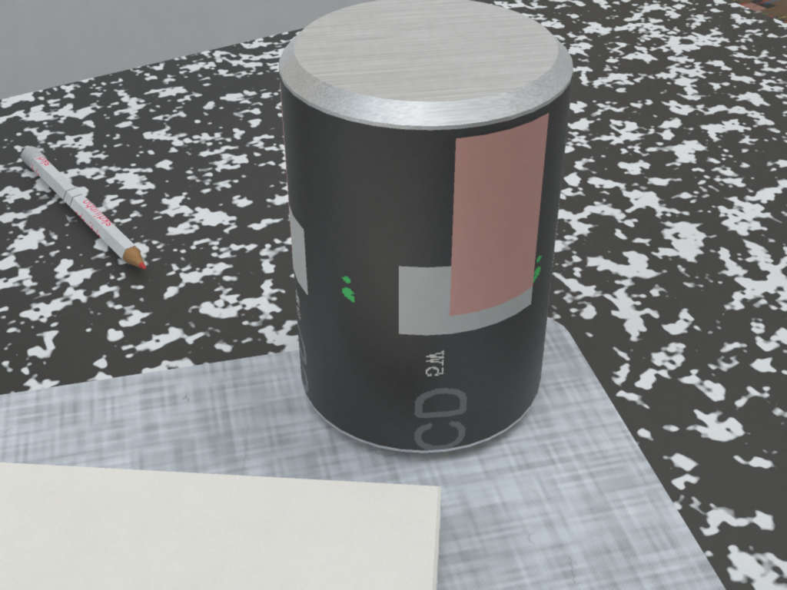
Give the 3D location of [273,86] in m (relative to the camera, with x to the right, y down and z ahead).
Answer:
(-0.058, -0.101, 0.503)

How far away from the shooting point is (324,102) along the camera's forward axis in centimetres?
24.0

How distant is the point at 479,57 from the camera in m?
0.253

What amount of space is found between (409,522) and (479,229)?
0.073 meters

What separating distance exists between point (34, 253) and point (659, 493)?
241mm

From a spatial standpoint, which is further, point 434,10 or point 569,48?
point 569,48

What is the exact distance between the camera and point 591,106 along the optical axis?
48.5cm

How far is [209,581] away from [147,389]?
3.85 inches

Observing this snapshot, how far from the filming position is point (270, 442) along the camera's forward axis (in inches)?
11.87

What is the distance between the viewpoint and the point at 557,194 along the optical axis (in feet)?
0.886

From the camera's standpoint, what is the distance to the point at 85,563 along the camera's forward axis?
0.790 ft

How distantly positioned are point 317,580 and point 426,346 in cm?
6.7

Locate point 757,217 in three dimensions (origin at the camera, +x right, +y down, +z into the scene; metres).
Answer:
(0.142, -0.030, 0.405)

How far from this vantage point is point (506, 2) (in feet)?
1.946

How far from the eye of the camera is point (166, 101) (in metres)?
0.491

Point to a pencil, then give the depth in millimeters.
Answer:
(83,207), 398 millimeters

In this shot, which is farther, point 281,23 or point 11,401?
point 281,23

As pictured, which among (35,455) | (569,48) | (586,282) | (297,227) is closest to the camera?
(297,227)
